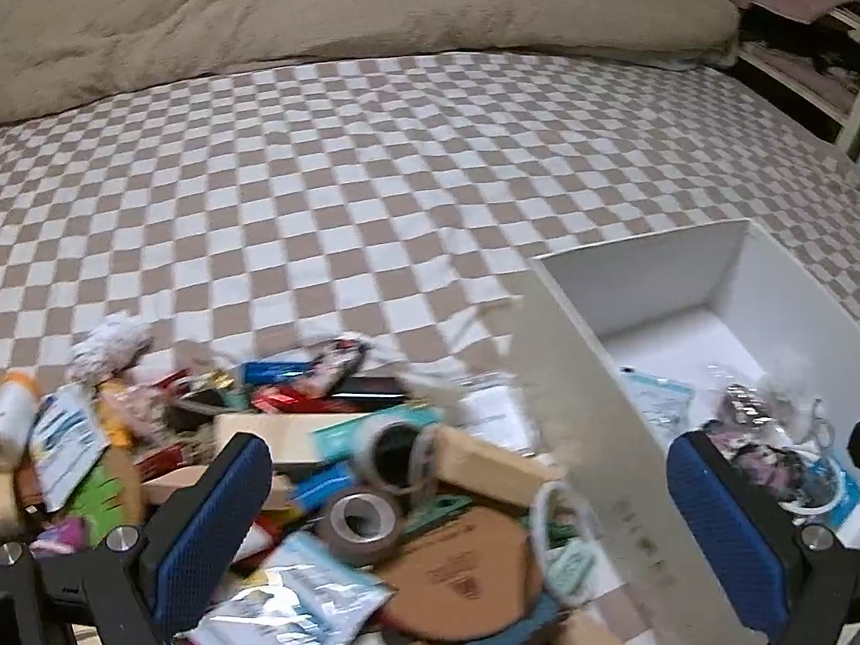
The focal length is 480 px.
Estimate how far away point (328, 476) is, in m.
0.258
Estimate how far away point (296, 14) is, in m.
0.743
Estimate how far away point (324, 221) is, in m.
0.483
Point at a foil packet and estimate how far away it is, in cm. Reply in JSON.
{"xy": [285, 614], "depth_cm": 19.1}
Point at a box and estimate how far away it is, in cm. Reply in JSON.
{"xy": [594, 452], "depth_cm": 27.4}
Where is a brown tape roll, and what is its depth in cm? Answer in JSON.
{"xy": [362, 517], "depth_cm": 23.1}
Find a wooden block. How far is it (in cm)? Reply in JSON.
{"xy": [470, 459], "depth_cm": 26.9}
